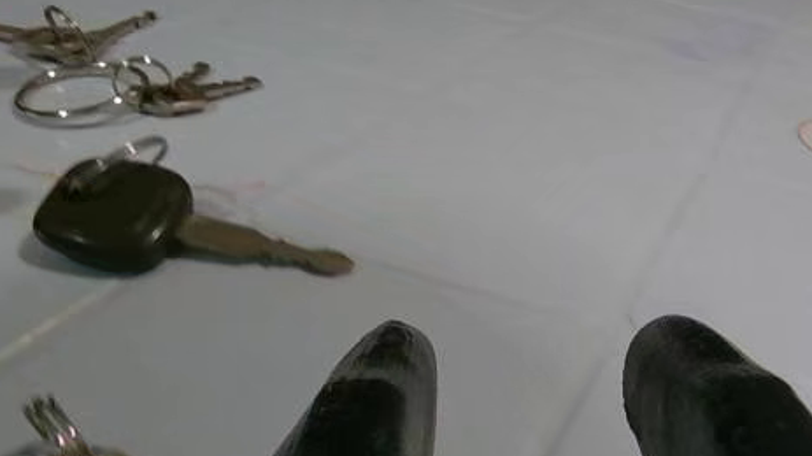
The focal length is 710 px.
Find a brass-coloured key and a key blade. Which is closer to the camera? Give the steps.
Brass-coloured key: at (58, 41), depth ≈ 25.5 cm
Key blade: at (214, 235), depth ≈ 18.2 cm
Depths: 18.2 < 25.5
Closer to the camera: key blade
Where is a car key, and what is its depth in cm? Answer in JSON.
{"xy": [128, 218], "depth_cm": 17.3}
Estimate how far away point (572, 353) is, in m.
0.173
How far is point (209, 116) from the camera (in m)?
0.234
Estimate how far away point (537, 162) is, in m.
0.245
